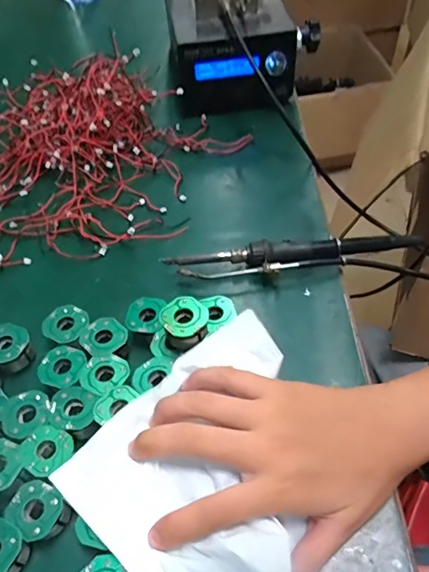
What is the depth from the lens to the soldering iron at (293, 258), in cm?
36.5
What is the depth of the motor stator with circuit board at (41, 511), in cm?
26.5
